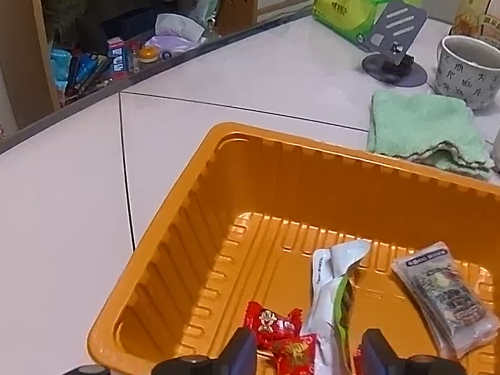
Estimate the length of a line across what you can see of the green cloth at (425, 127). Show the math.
Real size ~ 12.5 cm
Endpoints: (370, 114), (485, 142)
Apparent size = sqrt((485 - 370)**2 + (142 - 114)**2) = 118 px
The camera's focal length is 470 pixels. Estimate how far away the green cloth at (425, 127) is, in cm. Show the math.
Depth = focal length * real size / apparent size = 470 * 12.5 / 118 = 49.8 cm
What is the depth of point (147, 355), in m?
0.26
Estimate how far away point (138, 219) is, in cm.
36.7
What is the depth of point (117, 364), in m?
0.21
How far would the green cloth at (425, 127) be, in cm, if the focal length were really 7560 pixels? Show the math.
Depth = focal length * real size / apparent size = 7560 * 12.5 / 118 = 800.8 cm
